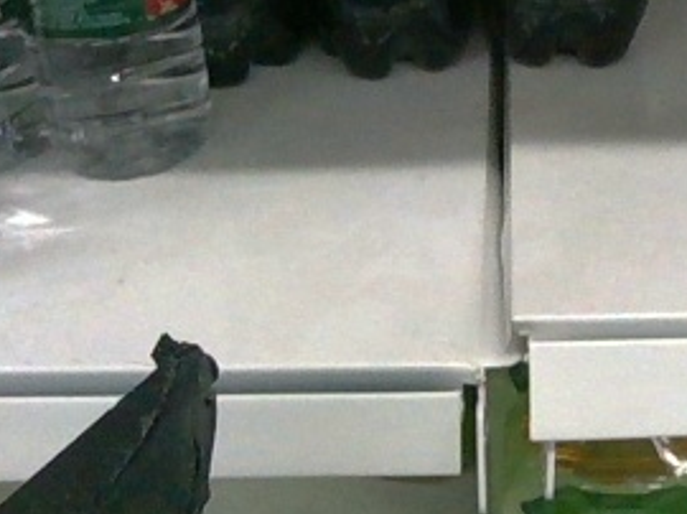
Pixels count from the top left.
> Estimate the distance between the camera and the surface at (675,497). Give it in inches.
15.6 inches
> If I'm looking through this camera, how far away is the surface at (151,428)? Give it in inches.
3.6 inches
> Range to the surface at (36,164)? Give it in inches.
16.8 inches
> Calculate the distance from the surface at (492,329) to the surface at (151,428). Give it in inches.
9.5 inches
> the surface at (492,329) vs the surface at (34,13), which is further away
The surface at (34,13)
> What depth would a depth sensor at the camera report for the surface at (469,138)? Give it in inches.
16.4 inches
